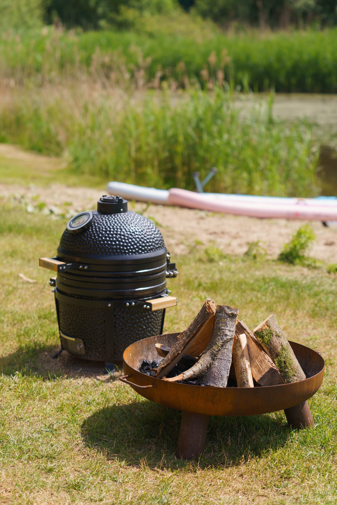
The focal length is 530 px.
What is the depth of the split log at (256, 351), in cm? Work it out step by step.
Opposite edges: (236, 324), (278, 384)
Actual span: about 35.1 cm
Span in the image = sqrt((278 - 236)^2 + (384 - 324)^2) = 73 px
Depth = focal length * actual span / span in the image = 530 * 35.1 / 73 = 254.8 cm
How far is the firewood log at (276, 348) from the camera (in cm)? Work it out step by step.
Opposite edges: (262, 321), (295, 381)
Actual span: about 33.5 cm
Span in the image = sqrt((295 - 262)^2 + (381 - 321)^2) = 68 px
Depth = focal length * actual span / span in the image = 530 * 33.5 / 68 = 261.1 cm
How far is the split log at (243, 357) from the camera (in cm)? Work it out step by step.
Opposite edges: (238, 335), (246, 387)
Actual span: about 25.2 cm
Span in the image = sqrt((246 - 238)^2 + (387 - 335)^2) = 53 px
Depth = focal length * actual span / span in the image = 530 * 25.2 / 53 = 252.0 cm
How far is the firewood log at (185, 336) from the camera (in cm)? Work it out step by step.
Opposite edges: (213, 302), (157, 378)
Actual span: about 45.4 cm
Span in the image = sqrt((213 - 157)^2 + (378 - 302)^2) = 94 px
Depth = focal length * actual span / span in the image = 530 * 45.4 / 94 = 256.0 cm
